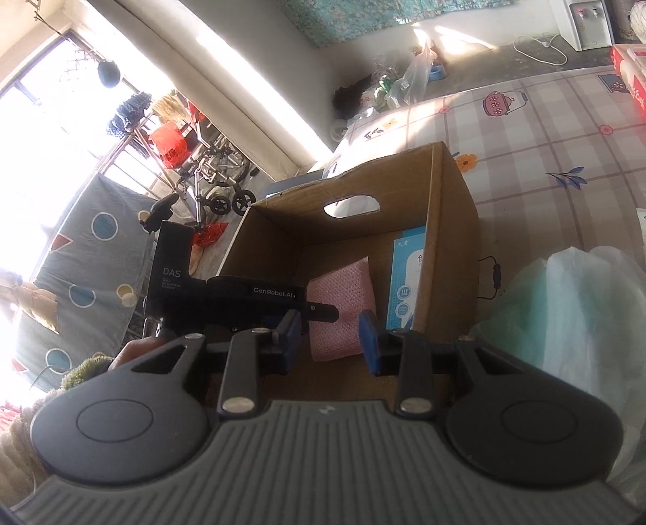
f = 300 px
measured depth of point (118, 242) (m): 1.923
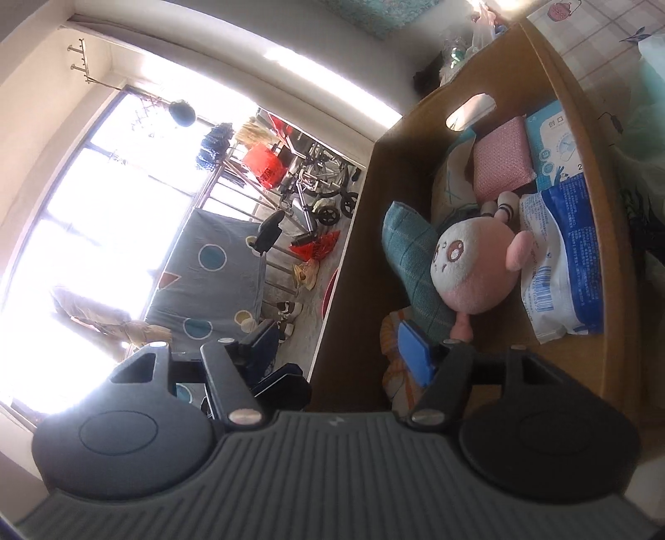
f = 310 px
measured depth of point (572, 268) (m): 0.170
